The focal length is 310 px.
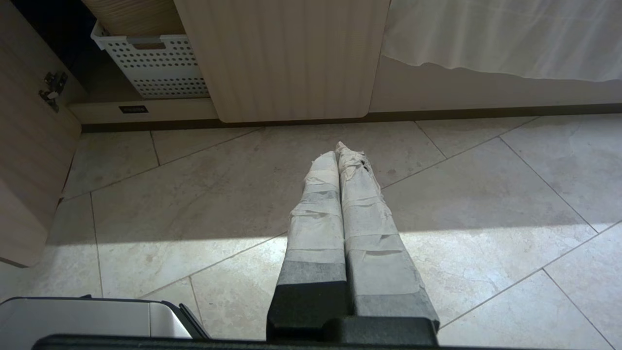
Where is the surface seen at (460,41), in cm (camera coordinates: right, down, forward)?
(33.1, -30.1, 70.0)

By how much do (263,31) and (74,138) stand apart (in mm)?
635

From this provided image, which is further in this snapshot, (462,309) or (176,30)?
(176,30)

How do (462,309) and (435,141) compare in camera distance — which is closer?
(462,309)

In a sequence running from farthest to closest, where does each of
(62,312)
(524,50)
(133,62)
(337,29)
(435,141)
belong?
(435,141) → (133,62) → (524,50) → (337,29) → (62,312)

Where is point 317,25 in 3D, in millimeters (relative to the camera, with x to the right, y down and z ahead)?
(9, -311, 648)

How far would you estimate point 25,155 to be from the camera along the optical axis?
28.71 inches

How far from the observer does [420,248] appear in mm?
743

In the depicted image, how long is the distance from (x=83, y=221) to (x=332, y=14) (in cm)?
78.4

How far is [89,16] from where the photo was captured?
1.051m

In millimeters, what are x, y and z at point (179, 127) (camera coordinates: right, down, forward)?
(-404, -145, 944)

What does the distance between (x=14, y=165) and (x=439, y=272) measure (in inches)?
39.40

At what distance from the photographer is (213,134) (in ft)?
3.082

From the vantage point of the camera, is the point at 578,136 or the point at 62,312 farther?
the point at 578,136

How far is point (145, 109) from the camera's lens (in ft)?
2.833

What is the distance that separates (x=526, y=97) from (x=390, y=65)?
433mm

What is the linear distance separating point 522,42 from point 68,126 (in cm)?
116.4

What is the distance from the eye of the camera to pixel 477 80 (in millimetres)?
814

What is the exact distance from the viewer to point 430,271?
714mm

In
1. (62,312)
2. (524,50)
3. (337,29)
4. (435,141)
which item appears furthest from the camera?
(435,141)

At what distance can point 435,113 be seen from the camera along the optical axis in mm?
925

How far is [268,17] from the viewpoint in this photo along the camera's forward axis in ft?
2.065

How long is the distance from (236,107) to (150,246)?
1.357 feet
